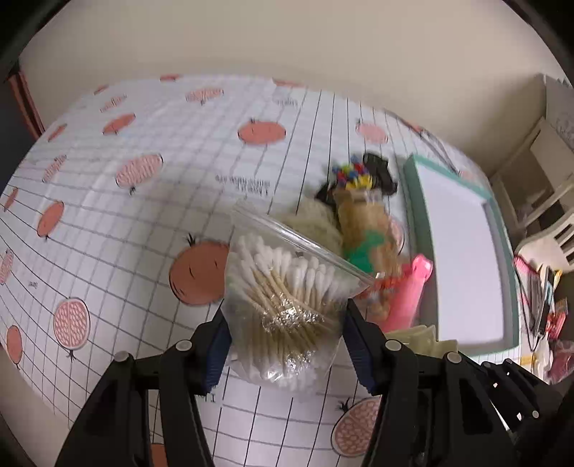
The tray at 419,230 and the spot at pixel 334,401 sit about 23 cm from each other.
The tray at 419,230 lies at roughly 25 cm from the camera.
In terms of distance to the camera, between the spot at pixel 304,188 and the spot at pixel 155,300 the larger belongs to the spot at pixel 304,188.
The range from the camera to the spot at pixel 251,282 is 10 cm.
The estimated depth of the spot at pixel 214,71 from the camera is 40 cm.
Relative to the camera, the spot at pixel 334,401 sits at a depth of 17 cm.
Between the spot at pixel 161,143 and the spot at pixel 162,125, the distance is 6 cm.
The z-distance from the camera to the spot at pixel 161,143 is 28 cm.
